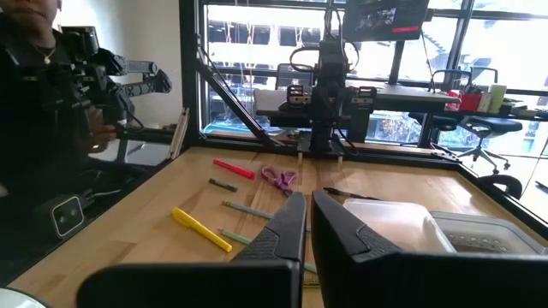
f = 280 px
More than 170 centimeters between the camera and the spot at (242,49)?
yes
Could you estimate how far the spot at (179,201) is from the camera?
50.7 centimeters
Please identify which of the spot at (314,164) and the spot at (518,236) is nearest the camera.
the spot at (518,236)
